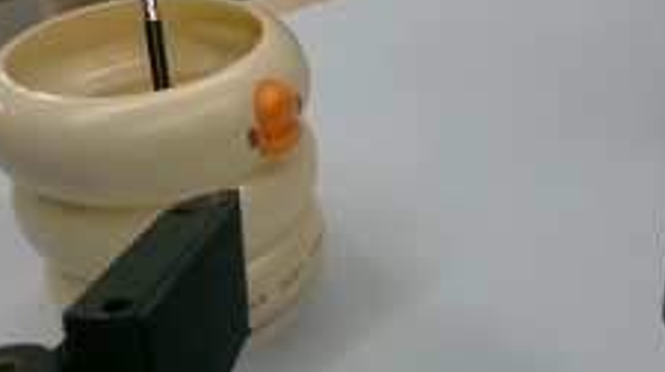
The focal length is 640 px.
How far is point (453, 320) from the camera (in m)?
0.24
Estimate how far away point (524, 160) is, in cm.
32.5
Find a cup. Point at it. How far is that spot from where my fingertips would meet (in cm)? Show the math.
Where the fingertips would meet: pixel (459, 228), depth ≈ 11.4 cm
Cup: pixel (155, 152), depth ≈ 17.3 cm
Ahead = object depth − fingertip depth = 17.3 − 11.4 = 5.9 cm
Right of the fingertips ≈ -7.7 cm
Down from the fingertips ≈ -1.7 cm
Total distance = √(ahead² + right² + down²) = √(5.9² + (-7.7)² + (-1.7)²) = 9.8 cm
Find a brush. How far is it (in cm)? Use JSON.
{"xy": [149, 4], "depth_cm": 22.5}
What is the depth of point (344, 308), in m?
0.24
